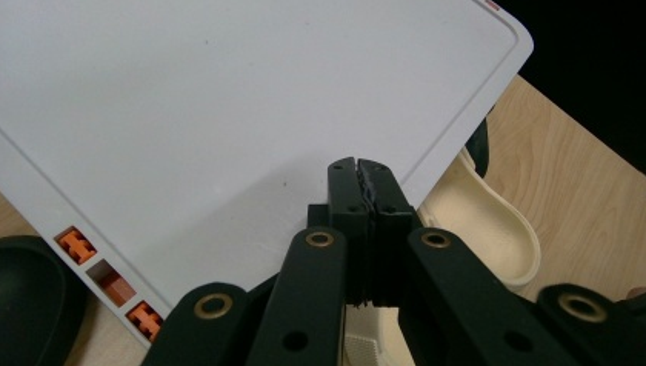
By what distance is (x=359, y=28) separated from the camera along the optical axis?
6.23 inches

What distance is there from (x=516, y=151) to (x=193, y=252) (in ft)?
1.388

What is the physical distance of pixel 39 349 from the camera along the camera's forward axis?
18.5cm

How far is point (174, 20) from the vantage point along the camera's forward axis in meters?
0.131

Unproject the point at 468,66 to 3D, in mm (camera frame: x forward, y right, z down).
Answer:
(166, 73, -58)

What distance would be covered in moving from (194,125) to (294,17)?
0.242 ft

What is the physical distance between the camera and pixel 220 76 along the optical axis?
0.409 feet

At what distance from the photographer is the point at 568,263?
0.347m

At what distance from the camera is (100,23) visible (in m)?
0.121

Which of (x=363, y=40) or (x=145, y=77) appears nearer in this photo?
(x=145, y=77)

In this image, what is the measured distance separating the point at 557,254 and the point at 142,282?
397 millimetres

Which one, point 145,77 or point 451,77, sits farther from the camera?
point 451,77

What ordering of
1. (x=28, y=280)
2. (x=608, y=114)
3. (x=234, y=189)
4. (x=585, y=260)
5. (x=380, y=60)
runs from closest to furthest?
(x=234, y=189)
(x=380, y=60)
(x=28, y=280)
(x=585, y=260)
(x=608, y=114)

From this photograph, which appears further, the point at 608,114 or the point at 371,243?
the point at 608,114

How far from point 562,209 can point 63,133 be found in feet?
1.497

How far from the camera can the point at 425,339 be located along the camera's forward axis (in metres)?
0.068

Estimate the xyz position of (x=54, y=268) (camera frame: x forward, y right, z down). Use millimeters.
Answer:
(204, -166, 53)

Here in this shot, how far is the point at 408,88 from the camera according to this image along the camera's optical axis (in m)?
0.148

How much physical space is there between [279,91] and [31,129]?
7.8 cm

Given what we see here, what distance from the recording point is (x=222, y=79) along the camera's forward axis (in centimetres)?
12.4

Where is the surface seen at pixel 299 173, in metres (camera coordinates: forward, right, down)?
(0.115, -0.008, -0.003)

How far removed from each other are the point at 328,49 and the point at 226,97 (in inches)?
2.07

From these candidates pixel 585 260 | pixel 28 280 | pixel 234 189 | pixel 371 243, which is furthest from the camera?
pixel 585 260
